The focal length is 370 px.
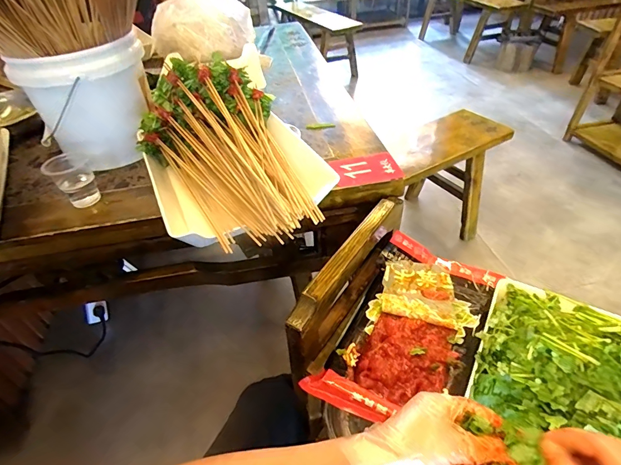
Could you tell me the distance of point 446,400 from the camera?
0.33 meters

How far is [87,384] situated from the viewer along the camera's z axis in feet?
4.31

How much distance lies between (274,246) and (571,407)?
472mm

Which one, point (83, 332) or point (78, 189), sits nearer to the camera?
point (78, 189)

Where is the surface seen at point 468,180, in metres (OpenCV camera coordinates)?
(0.579, -0.192, 1.374)

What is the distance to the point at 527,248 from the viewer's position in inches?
56.87

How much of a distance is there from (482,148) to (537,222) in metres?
0.48

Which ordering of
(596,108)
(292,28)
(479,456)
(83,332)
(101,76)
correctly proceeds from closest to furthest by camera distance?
1. (479,456)
2. (101,76)
3. (292,28)
4. (83,332)
5. (596,108)

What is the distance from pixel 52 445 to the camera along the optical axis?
1.19 metres

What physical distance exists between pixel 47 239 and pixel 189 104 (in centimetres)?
33.4

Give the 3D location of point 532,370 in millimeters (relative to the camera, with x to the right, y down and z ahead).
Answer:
(237, 148, 405)

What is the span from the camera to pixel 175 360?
4.172ft

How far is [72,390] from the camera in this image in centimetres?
129.5

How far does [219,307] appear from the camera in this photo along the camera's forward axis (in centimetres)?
134.2

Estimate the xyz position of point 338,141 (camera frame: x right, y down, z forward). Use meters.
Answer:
(0.052, -0.169, 0.682)

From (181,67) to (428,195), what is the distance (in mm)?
1285

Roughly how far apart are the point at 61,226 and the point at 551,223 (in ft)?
5.41

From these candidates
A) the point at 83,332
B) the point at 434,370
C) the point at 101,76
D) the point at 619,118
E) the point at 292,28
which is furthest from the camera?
the point at 619,118

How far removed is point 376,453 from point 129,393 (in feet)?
4.10

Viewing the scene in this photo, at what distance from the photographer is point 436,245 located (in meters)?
1.56

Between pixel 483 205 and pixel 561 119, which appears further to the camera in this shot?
pixel 561 119

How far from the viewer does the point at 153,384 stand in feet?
4.12
